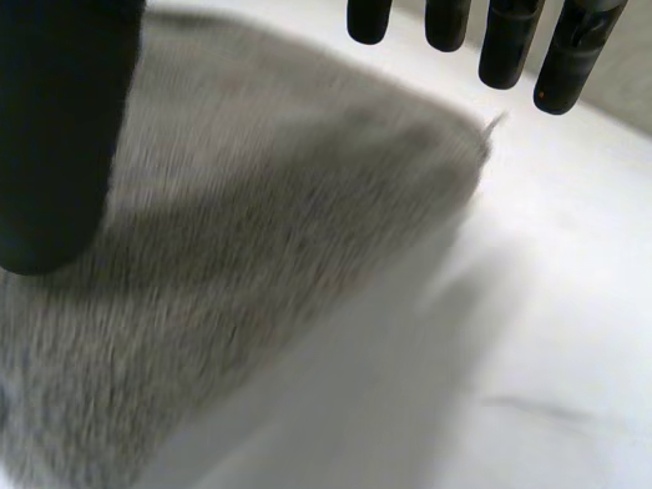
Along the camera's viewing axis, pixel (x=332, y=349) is 17.3 cm out.
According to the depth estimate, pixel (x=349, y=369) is 16.9 cm from the camera.
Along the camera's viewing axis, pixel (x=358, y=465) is 14.4 cm out.
